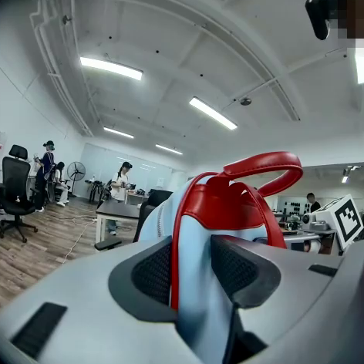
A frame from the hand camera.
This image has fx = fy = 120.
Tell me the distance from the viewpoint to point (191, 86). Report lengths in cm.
246.3
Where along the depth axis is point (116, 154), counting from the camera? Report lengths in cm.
522.8
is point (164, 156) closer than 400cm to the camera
No
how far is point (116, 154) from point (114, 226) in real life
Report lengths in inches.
155.5
